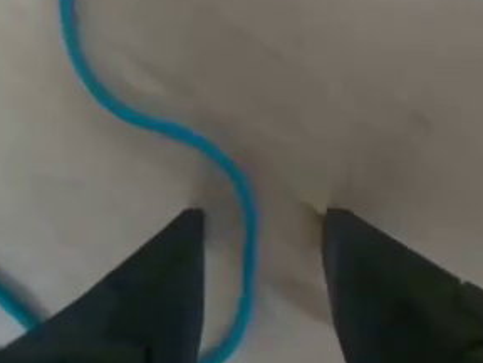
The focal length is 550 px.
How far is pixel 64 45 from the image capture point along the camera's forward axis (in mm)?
94

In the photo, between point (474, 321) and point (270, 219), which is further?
point (270, 219)

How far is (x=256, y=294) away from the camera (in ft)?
0.376

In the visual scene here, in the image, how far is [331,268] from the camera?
10.6 cm

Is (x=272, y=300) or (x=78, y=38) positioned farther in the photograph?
(x=272, y=300)

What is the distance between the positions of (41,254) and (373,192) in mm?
67

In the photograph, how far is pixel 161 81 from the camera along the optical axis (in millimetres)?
97

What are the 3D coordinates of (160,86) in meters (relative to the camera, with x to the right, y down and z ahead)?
(-0.015, -0.017, 0.098)

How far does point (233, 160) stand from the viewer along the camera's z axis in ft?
0.339

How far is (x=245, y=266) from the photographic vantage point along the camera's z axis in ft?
0.367

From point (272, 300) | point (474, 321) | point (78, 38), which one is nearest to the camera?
point (474, 321)

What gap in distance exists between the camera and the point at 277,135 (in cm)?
10.2

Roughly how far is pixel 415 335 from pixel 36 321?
79 millimetres

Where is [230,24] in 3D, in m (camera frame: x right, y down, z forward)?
(-0.002, -0.028, 0.094)

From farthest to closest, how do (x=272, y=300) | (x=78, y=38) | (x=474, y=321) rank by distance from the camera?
(x=272, y=300), (x=78, y=38), (x=474, y=321)

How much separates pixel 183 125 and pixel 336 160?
0.030 m

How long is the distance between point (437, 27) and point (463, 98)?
1.4cm

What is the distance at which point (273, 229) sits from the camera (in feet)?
0.357

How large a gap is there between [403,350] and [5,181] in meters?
0.077

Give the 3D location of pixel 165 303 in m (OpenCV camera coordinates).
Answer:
(-0.009, 0.015, 0.067)

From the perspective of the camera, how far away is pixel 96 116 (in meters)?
0.099

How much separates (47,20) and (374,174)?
6.6 centimetres

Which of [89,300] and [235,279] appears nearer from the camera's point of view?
[89,300]
